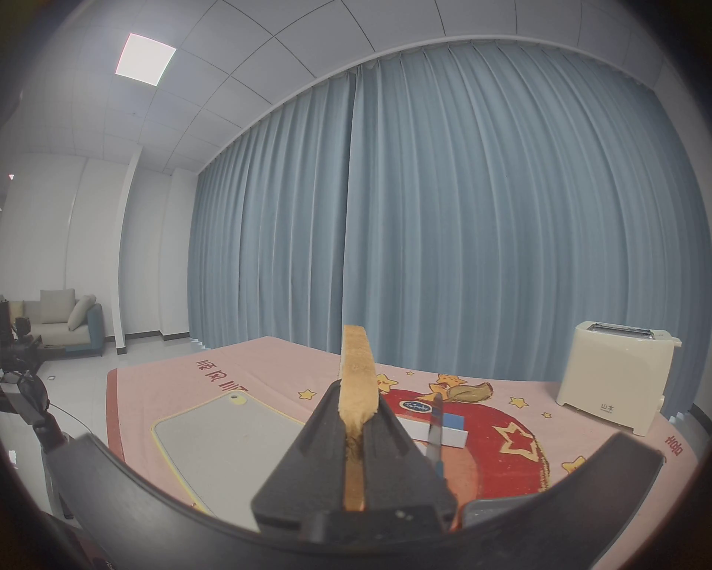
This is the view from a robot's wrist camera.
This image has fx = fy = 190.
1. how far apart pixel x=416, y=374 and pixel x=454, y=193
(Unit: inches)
33.5in
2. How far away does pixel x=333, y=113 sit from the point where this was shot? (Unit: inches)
47.4in
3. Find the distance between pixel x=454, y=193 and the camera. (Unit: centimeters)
83.8cm
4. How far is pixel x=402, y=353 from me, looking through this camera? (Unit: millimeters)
1000mm
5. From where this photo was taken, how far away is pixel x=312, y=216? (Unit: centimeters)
122.1cm
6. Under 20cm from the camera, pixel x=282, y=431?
no
